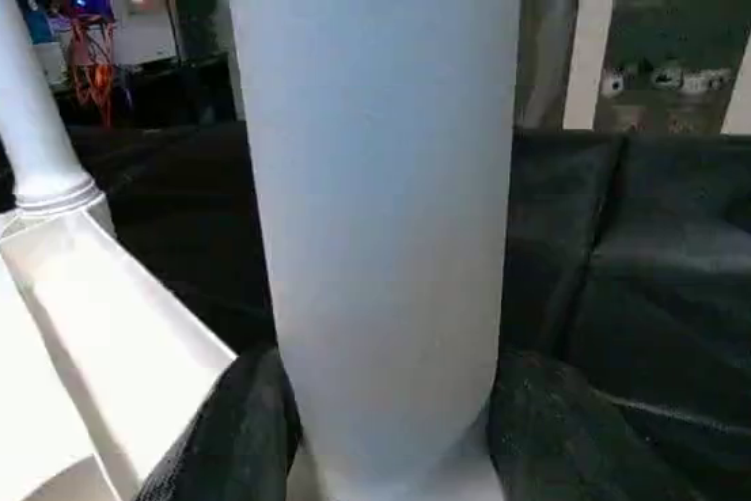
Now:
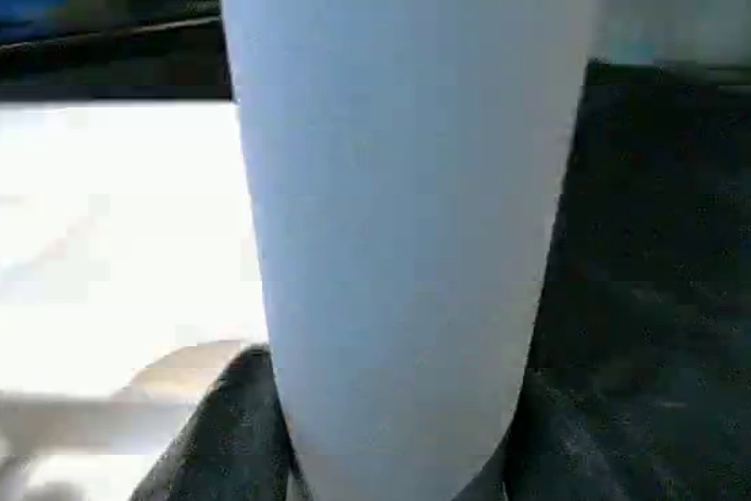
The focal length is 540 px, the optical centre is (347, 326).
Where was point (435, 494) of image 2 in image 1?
moved
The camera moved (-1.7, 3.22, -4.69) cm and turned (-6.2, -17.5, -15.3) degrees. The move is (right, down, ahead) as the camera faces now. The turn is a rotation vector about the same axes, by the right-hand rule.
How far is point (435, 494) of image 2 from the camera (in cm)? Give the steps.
Match in image 1: it moved, so can't triangulate
Depth ≈ 7.3 cm
